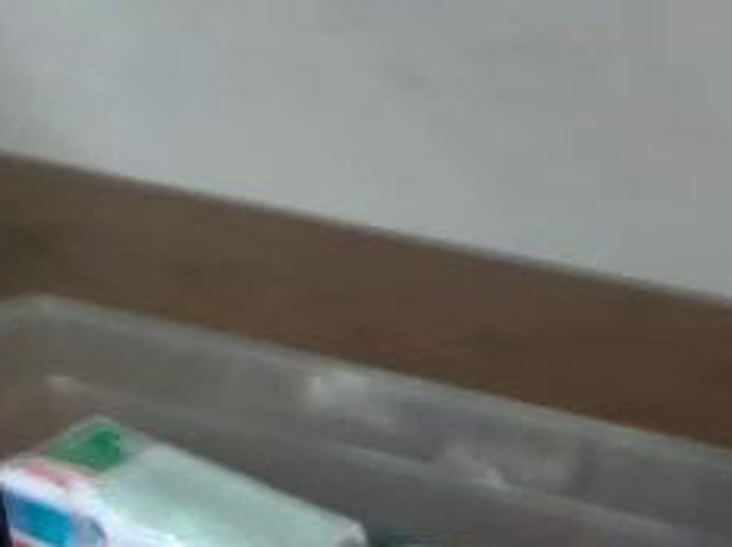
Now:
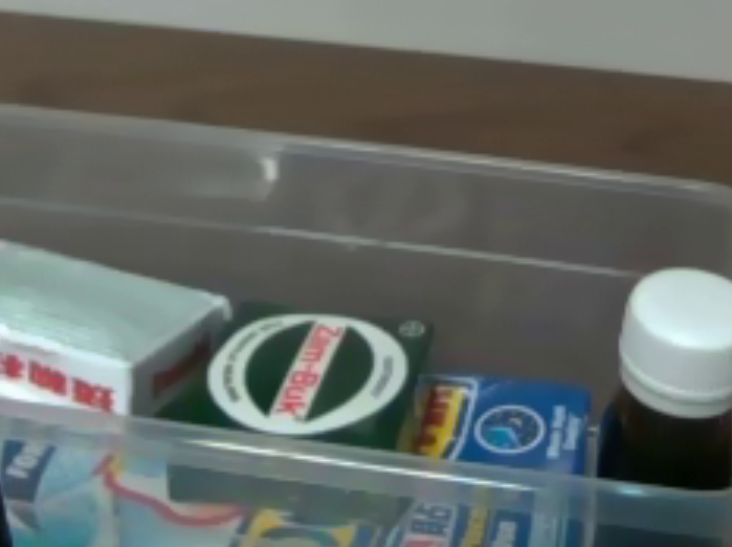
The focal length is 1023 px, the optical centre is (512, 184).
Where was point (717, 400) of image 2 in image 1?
out of view
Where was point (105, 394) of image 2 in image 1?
out of view
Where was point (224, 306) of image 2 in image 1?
[359, 534]
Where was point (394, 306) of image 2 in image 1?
[505, 542]
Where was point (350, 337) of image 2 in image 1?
out of view
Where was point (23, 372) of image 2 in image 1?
out of view
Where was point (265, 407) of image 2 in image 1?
out of view
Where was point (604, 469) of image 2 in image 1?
out of view
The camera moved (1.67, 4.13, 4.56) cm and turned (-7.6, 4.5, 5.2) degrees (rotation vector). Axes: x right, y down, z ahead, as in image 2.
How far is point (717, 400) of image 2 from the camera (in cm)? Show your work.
Match in image 1: out of view, so can't triangulate
Depth: about 22.6 cm
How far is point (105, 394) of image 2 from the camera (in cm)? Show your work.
Match in image 1: out of view, so can't triangulate
Depth: about 28.0 cm
